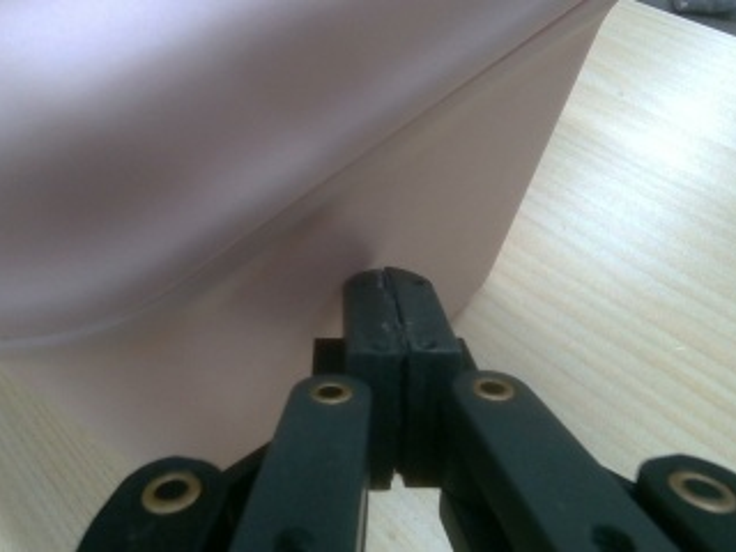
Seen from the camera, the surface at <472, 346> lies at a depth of 20 cm.
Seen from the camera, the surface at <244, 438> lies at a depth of 11 cm.
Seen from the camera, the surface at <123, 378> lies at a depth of 7 cm.
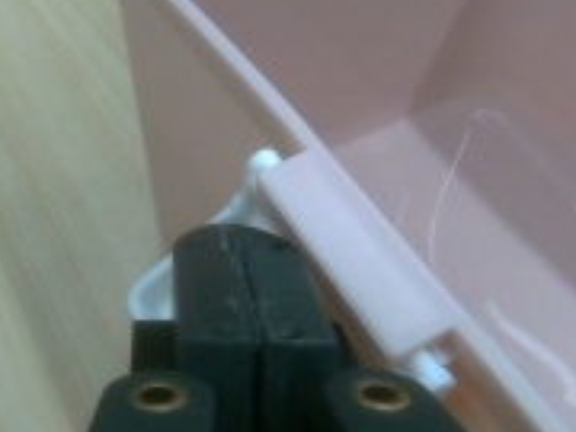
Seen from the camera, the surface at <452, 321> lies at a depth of 8 cm.
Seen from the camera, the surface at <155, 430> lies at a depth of 6 cm.
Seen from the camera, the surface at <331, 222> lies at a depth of 9 cm.
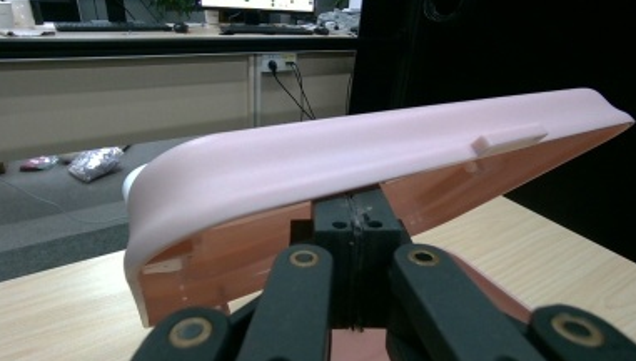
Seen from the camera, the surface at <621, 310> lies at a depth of 41 cm.
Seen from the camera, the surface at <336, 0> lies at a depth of 302 cm.
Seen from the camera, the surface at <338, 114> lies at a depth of 187 cm.
